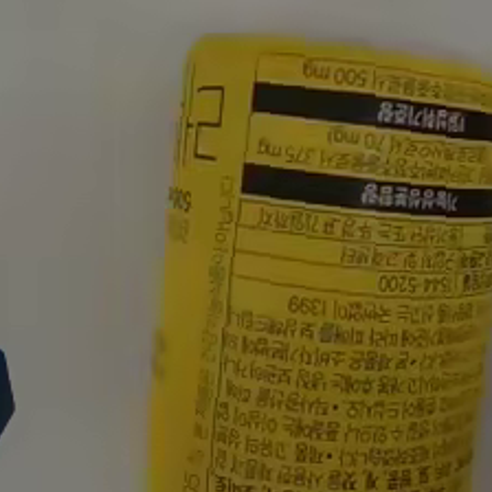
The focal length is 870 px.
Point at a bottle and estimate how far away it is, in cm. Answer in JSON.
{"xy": [332, 446], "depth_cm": 13.7}
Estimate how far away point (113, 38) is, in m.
0.198
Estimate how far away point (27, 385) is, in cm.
19.6
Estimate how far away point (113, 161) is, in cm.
19.7
